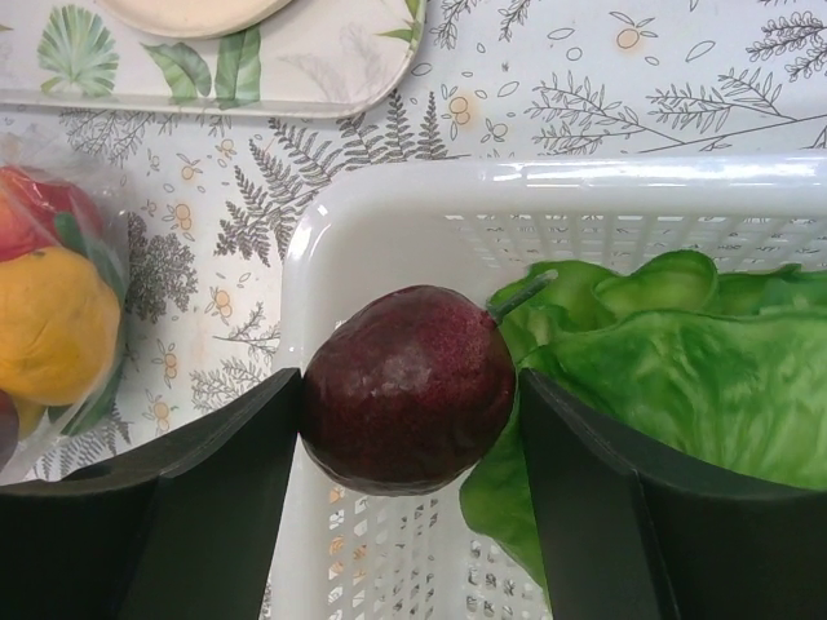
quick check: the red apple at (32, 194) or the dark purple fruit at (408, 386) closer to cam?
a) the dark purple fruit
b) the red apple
a
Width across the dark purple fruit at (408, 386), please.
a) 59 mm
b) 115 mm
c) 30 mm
a
